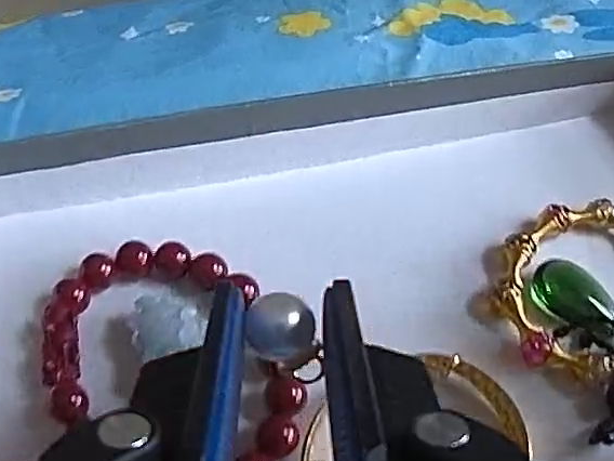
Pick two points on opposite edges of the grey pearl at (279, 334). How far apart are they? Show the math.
Physical span ≈ 1.3 cm
Opposite edges: (274, 362), (288, 293)
Span in the image = √((288 - 274)² + (362 - 293)²) = 70 px
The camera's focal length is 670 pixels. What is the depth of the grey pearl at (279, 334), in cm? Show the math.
Depth = focal length · physical span / span in the image = 670 · 1.3 / 70 = 12.4 cm
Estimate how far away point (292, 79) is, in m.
0.26
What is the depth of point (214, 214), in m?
0.22
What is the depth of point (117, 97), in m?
0.25
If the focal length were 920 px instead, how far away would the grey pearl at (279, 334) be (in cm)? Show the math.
Depth = focal length · physical span / span in the image = 920 · 1.3 / 70 = 17.1 cm
